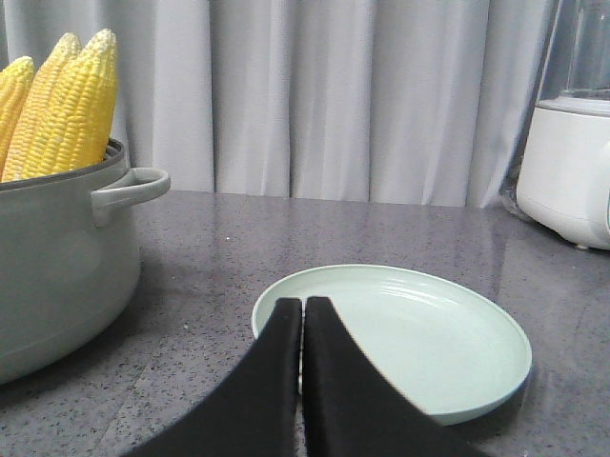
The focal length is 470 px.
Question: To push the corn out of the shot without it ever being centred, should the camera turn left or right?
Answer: right

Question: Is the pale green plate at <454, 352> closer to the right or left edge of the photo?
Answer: right

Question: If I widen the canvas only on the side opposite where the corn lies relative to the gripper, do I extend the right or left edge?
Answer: right

